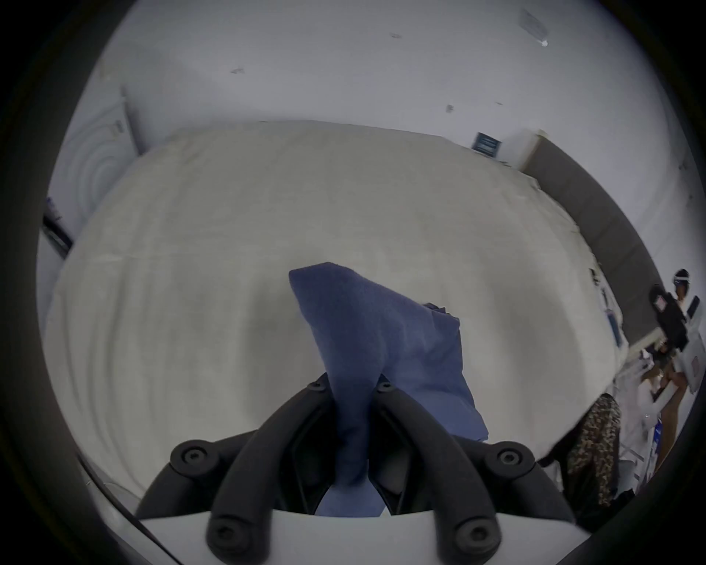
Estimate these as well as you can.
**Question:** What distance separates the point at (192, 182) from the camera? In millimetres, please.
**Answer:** 364

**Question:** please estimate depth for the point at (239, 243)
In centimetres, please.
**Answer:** 29.0

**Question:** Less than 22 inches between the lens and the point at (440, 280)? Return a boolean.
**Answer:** True

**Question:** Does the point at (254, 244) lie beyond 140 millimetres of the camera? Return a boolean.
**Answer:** True

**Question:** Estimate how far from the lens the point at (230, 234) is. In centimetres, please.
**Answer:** 29.7

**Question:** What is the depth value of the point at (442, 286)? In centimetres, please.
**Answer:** 30.8

